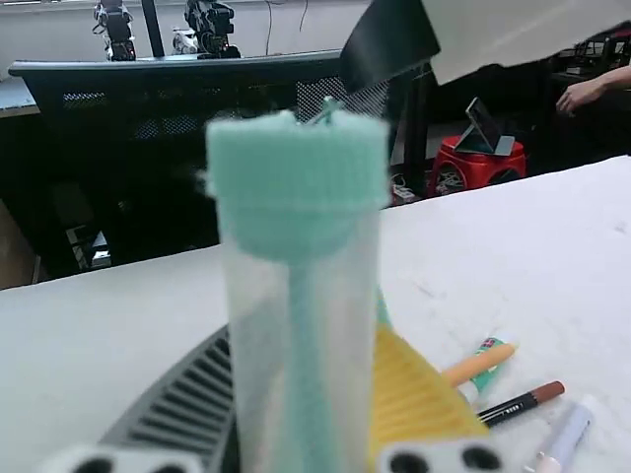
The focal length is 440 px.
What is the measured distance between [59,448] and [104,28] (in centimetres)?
100.1

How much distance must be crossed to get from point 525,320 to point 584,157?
1.555 metres

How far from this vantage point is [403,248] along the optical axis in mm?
471

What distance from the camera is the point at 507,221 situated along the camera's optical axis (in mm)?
505

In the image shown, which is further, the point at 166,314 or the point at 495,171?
the point at 495,171

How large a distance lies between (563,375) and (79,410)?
33.9 centimetres

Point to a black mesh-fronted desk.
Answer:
[148,108]

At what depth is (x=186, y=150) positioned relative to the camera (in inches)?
23.39

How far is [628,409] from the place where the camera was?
0.899 feet

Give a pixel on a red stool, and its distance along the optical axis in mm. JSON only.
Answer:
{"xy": [473, 163], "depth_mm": 1543}

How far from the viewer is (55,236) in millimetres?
1546

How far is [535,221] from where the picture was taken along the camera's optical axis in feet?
1.637

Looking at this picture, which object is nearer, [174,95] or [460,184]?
[174,95]

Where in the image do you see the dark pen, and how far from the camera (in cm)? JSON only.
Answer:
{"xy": [523, 402], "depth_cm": 27.9}

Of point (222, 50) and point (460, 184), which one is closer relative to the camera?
point (222, 50)

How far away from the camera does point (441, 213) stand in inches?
21.21

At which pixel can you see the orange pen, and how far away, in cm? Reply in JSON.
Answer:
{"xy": [478, 363], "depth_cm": 30.3}

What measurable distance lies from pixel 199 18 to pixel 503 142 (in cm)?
111.1

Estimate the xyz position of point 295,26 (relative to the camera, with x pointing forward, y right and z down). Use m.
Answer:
(1.893, -0.090, -0.897)

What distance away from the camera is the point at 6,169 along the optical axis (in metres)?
1.371

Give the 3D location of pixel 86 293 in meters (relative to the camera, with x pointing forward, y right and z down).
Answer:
(0.454, -0.234, 0.057)
